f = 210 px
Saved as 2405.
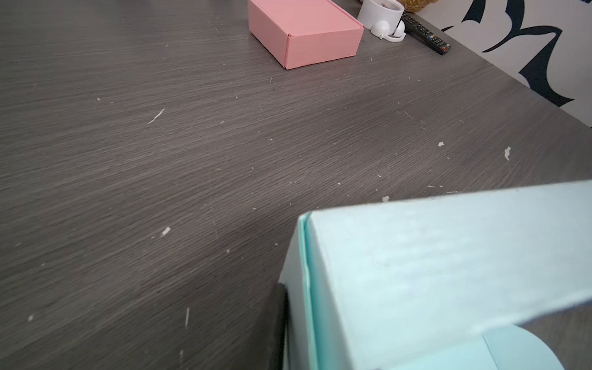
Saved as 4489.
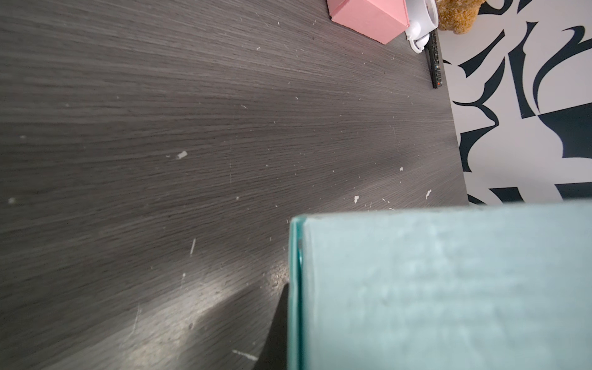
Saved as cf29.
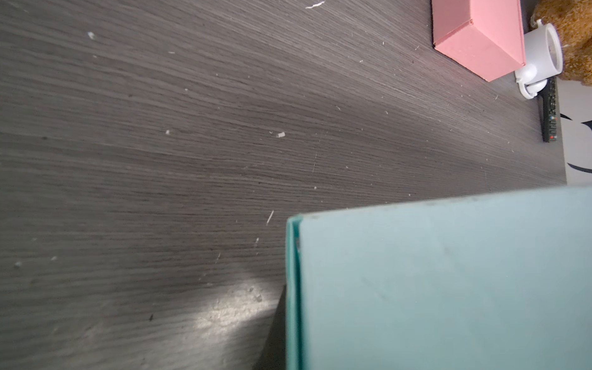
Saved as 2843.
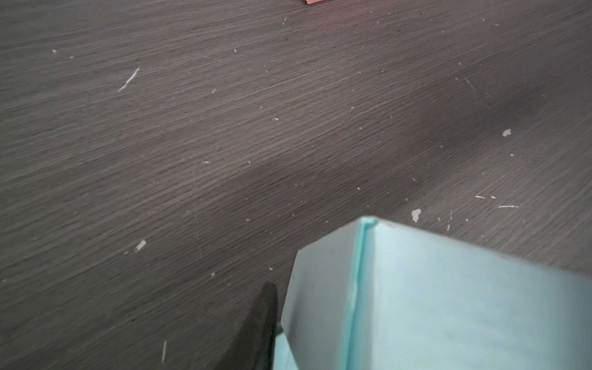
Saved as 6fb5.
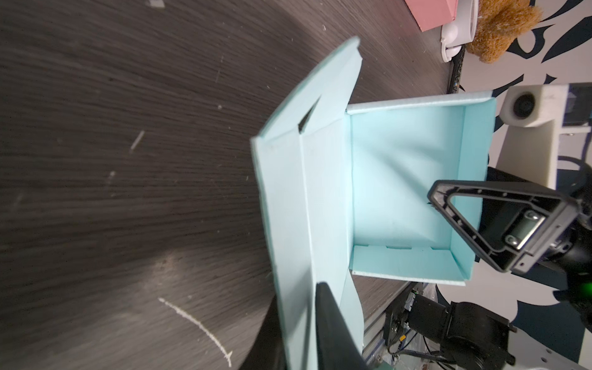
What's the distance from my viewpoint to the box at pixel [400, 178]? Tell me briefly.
About 8.2 inches from the camera.
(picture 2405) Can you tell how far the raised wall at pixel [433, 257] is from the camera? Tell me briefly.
Around 2.3 inches.
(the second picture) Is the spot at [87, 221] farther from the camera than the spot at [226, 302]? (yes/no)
no
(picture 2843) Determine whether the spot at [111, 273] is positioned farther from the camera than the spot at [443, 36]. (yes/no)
no
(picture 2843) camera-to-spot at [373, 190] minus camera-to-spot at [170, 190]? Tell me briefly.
Around 0.9 inches deeper.
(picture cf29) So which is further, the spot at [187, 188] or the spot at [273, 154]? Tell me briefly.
Looks like the spot at [273, 154].
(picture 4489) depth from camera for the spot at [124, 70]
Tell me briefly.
Close to 4.9 inches.
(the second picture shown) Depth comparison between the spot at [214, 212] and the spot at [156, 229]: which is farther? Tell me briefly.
That would be the spot at [214, 212].
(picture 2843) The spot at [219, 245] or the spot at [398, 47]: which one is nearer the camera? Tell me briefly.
the spot at [219, 245]
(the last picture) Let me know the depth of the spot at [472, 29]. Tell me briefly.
I'd estimate 16.0 inches.
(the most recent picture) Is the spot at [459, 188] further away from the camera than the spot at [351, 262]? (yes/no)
no
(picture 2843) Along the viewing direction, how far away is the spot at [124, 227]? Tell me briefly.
Somewhere near 5.2 inches.
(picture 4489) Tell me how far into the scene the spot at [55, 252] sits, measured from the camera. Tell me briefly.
Approximately 4.1 inches.
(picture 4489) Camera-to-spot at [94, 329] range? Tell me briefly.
I'd estimate 4.3 inches.
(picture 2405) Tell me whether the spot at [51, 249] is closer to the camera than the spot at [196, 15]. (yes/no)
yes
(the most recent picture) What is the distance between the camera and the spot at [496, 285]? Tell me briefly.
22.6 inches.
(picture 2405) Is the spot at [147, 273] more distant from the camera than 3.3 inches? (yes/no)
yes
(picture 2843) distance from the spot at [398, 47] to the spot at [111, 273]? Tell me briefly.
About 11.4 inches, straight-line.
